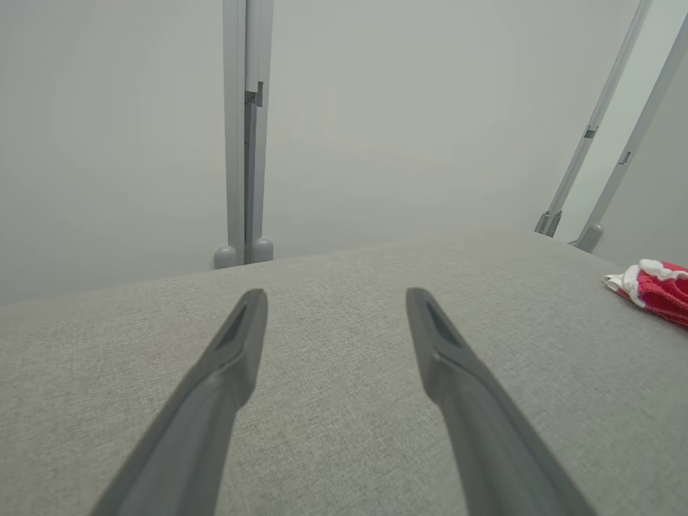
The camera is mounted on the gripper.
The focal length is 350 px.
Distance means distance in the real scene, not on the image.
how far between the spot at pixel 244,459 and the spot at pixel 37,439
Approximately 9.8 cm.
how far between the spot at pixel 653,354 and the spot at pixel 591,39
Approximately 90.1 cm.
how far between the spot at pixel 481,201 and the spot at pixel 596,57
Approximately 46.3 cm.
